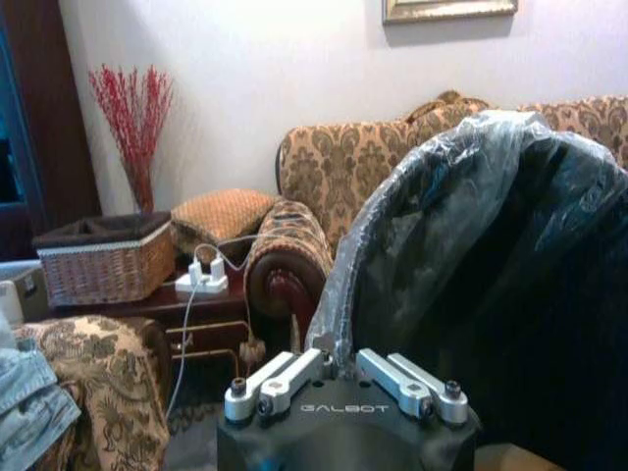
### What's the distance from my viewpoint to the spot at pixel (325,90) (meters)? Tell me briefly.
Somewhere near 1.95 m.

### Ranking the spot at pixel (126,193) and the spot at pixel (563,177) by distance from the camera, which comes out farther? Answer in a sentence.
The spot at pixel (126,193) is more distant.

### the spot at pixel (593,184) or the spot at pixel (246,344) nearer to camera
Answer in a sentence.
The closer one is the spot at pixel (593,184).

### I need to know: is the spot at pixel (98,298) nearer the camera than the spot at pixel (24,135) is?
yes

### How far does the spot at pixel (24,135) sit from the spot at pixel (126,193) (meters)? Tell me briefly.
Around 0.55 m.

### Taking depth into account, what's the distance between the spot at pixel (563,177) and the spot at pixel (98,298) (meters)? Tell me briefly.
Estimated: 1.53 m.

